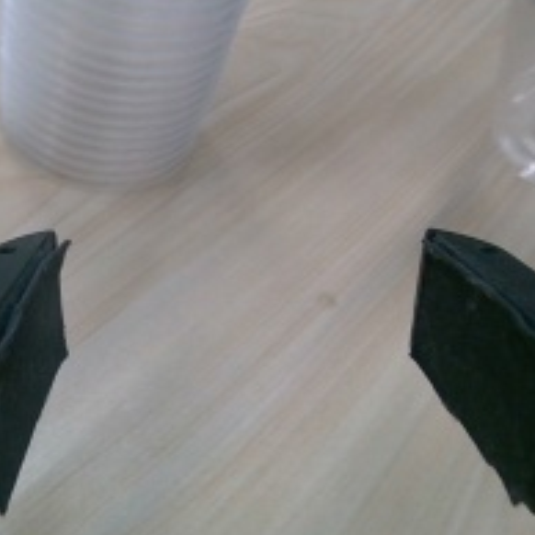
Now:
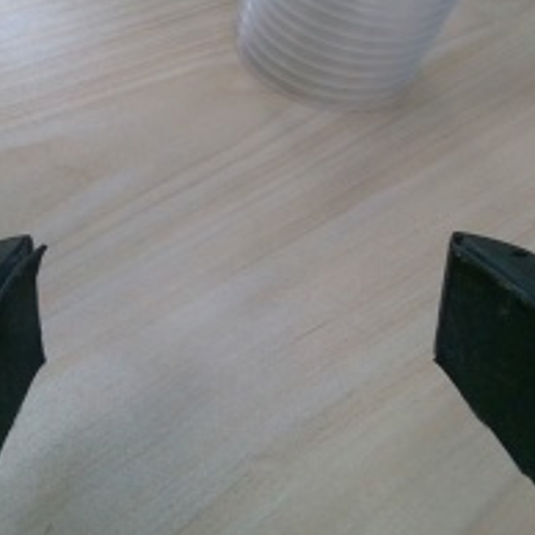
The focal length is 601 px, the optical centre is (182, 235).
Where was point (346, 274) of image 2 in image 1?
[117, 392]
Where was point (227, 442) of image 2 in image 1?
out of view
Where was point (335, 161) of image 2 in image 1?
[109, 253]
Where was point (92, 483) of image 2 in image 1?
out of view
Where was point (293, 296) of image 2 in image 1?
[56, 431]
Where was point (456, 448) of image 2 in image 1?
out of view
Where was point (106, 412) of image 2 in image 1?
out of view
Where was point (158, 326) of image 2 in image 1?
out of view
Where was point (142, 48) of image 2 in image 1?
out of view
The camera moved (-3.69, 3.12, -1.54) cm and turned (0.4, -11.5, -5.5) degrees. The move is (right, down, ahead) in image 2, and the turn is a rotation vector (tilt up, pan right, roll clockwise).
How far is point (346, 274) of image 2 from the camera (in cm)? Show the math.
In image 1: (117, 392)
Lens distortion: small
Corrected for the turn = (117, 392) rotated by (-0.4, 11.5, 5.5) degrees = (223, 395)
Shift in x = 223 - 346 = -123 px
Pixels from centre = 223 - 182 = 41 px
Depth = (focal length × move right - pixels from centre × move ahead) / shift = (601 × (-3.69) - 41 × (-1.54)) / (-123) = (-2217.69 - (-63.14)) / (-123) = -2154.55 / (-123) = 17.5 cm
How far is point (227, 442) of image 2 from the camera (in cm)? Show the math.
In image 1: out of view, so can't triangulate
Estimated depth ≈ 14.3 cm
